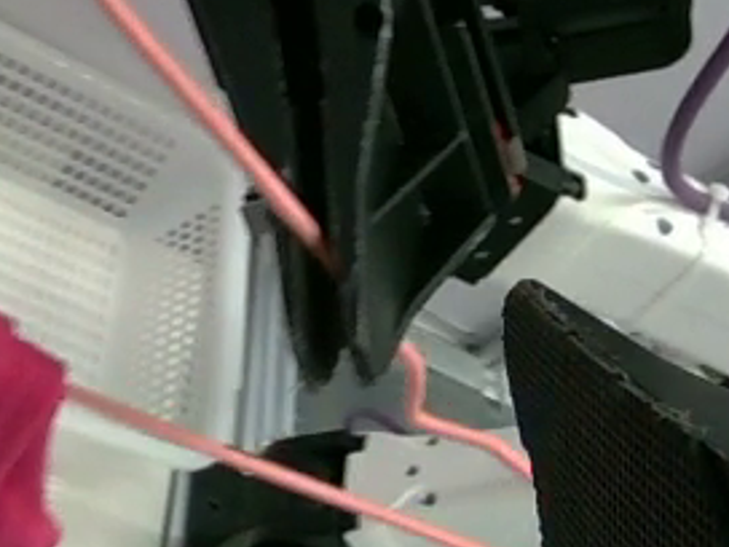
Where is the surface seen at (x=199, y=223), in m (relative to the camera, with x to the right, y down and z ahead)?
(-0.116, -0.035, 0.730)

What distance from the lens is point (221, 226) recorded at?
0.707 metres

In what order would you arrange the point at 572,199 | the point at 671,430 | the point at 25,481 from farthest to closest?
1. the point at 572,199
2. the point at 25,481
3. the point at 671,430

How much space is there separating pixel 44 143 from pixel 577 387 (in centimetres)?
64.6

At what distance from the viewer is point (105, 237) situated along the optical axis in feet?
2.482

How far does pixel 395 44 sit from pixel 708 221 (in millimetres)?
200

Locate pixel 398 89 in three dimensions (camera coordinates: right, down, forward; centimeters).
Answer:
(0.8, -4.6, 26.2)

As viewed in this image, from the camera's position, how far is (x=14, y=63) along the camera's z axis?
0.667m

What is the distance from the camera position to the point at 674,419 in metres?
0.098

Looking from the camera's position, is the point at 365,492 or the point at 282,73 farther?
the point at 365,492

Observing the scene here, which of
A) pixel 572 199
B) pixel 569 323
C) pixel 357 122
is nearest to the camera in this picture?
pixel 569 323

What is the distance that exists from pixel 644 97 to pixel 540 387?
67.4 cm

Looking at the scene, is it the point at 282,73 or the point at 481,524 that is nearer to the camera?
the point at 282,73

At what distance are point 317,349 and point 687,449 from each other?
0.131 metres

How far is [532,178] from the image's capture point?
14.56 inches

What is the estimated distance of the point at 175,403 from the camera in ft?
2.124

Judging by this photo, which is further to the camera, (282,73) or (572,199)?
(572,199)

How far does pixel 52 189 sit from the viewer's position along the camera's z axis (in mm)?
732

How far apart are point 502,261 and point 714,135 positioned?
1.529 feet

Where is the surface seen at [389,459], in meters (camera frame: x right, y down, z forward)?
(0.012, 0.098, 0.575)

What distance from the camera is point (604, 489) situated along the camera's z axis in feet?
0.366

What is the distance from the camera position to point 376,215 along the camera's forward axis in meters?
0.234

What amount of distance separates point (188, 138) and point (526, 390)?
0.614m
